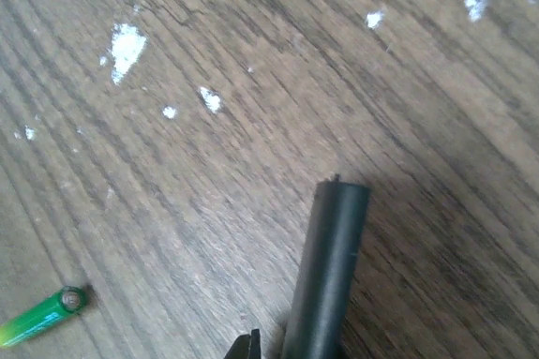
Prompt: If the tiny green cylindrical battery located at column 61, row 305 and the dark bar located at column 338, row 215 traded places, would the tiny green cylindrical battery located at column 61, row 305 end up to the right or left of the dark bar?
Response: Right

Prompt: If a lamp at the camera lit two equally pale objects, which would get more light, the tiny green cylindrical battery located at column 61, row 305 or the dark bar?
Response: The dark bar

Prompt: Which fits the blank to make this false, farther from or closer to: 'the tiny green cylindrical battery located at column 61, row 305 is ___ the camera than the dark bar'?
Response: Closer to

Prompt: Suppose the tiny green cylindrical battery located at column 61, row 305 gets towed away from the dark bar. Which side of the tiny green cylindrical battery located at column 61, row 305 is at the back, left or right?
Response: Right

